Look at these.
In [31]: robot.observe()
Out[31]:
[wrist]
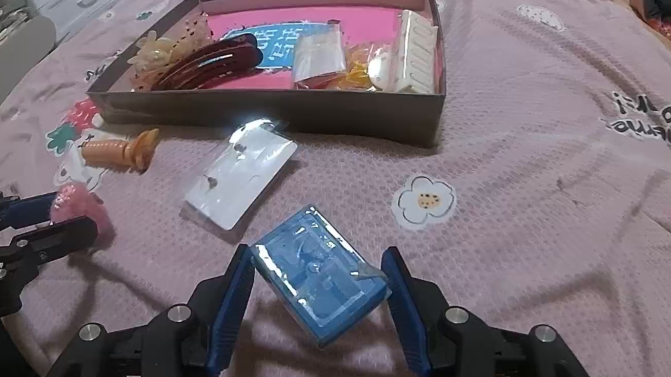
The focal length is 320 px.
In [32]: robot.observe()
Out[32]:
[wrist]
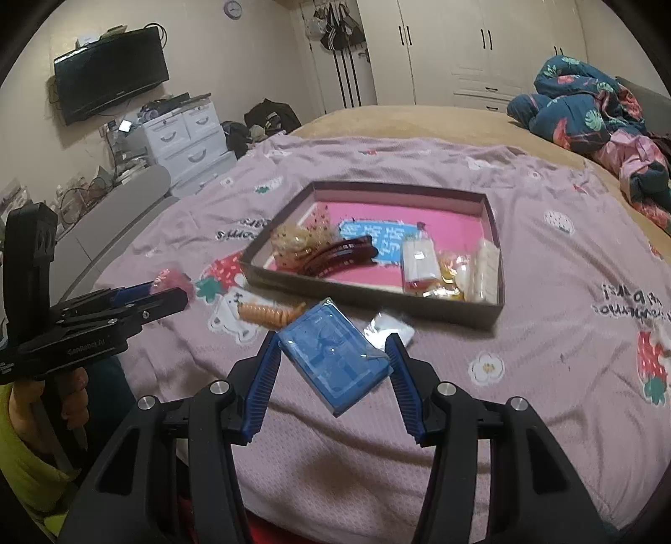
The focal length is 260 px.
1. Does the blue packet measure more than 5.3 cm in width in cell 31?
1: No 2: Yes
1: No
